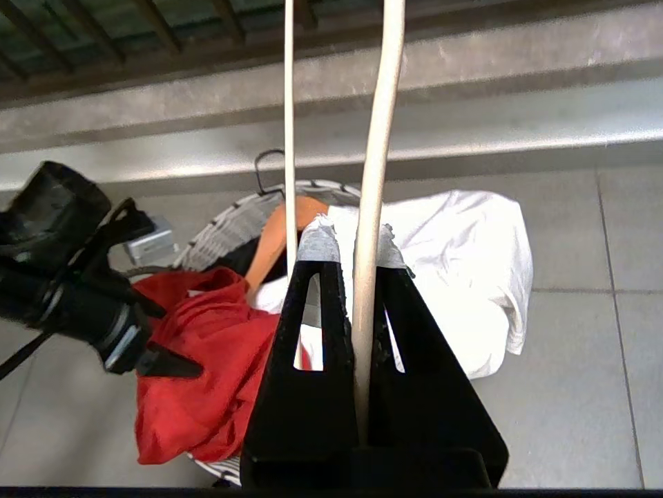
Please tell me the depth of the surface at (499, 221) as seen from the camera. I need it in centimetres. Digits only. 38.6
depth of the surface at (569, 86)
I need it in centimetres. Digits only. 65.7
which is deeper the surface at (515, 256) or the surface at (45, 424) surface at (45, 424)
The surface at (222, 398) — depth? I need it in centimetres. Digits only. 43.8
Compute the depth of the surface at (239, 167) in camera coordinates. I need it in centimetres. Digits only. 101.4
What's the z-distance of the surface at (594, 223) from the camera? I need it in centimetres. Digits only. 82.6
